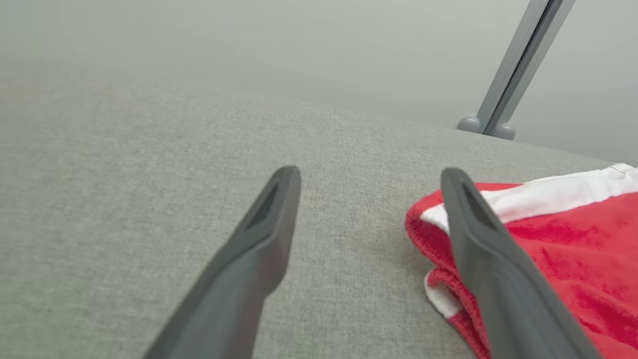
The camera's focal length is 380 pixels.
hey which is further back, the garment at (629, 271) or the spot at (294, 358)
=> the garment at (629, 271)
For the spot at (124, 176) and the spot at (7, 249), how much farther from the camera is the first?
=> 1.8 inches
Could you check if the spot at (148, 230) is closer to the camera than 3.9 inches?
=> no
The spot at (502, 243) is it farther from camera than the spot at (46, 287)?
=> no
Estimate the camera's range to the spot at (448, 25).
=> 21.4 inches
